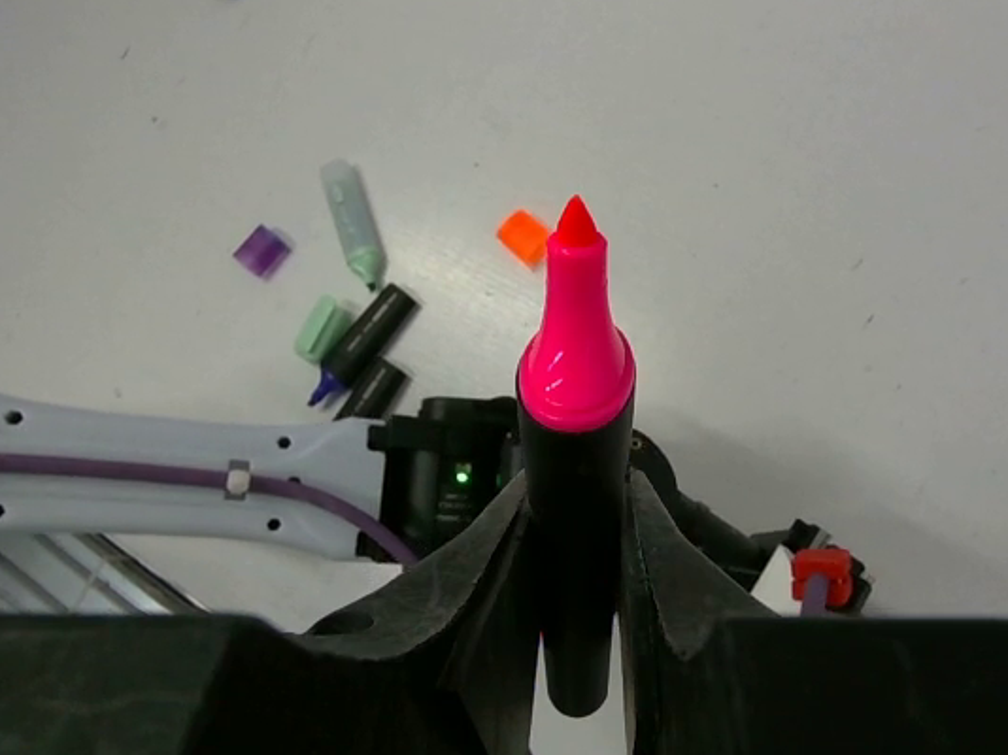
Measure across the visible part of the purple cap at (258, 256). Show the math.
Actual size ~ 3.2 cm
Opposite edges: (247, 269), (277, 235)
Size in pixels = sqrt((277 - 247)**2 + (269 - 235)**2) = 45 px
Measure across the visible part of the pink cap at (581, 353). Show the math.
Actual size ~ 2.6 cm
Opposite edges: (564, 431), (607, 241)
Size in pixels = sqrt((607 - 564)**2 + (431 - 241)**2) = 195 px
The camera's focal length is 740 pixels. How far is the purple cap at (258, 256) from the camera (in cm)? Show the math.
Depth = focal length * actual size / size in pixels = 740 * 3.2 / 45 = 52.6 cm
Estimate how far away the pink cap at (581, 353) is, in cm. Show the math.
Depth = focal length * actual size / size in pixels = 740 * 2.6 / 195 = 9.9 cm
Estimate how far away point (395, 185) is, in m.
0.525
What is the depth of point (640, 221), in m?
0.485
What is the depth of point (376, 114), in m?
0.538
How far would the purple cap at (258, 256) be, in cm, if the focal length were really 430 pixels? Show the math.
Depth = focal length * actual size / size in pixels = 430 * 3.2 / 45 = 30.6 cm
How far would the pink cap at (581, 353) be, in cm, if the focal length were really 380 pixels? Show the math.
Depth = focal length * actual size / size in pixels = 380 * 2.6 / 195 = 5.1 cm
